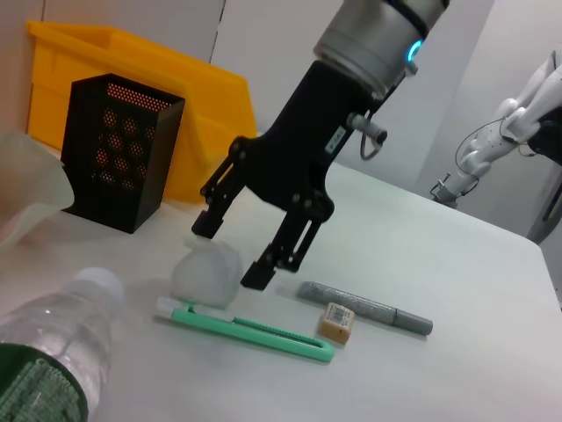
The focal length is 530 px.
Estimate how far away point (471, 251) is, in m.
0.681
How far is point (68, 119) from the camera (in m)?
0.423
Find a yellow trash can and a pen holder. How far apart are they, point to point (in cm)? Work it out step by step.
Yellow trash can: pixel (73, 53), depth ≈ 51.9 cm
Pen holder: pixel (121, 120), depth ≈ 42.0 cm
Offset across the image ≈ 11.0 cm
Depth offset = 51.9 - 42.0 = 9.9 cm
Straight-line distance = √(offset across the image² + depth offset²) = √(11.0² + 9.9²) = 14.8 cm
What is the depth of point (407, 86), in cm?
85.3
